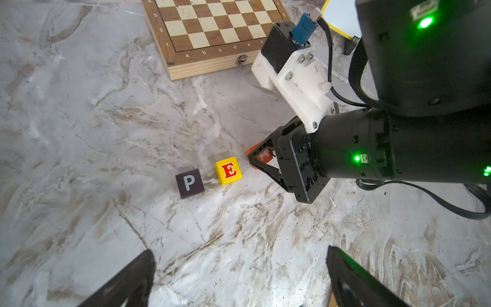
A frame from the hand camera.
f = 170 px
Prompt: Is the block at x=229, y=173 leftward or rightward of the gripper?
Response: My answer: left.

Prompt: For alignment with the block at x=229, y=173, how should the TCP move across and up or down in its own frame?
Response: The gripper should go 1.8 centimeters to the left and 3.0 centimeters down.

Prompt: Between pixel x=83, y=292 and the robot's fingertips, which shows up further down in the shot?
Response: Pixel x=83, y=292 is further down in the shot.

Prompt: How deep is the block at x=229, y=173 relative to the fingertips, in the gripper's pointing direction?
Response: Something like 13.3 centimeters.

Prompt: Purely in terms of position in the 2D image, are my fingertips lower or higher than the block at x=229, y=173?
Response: The fingertips are lower in the 2D image.

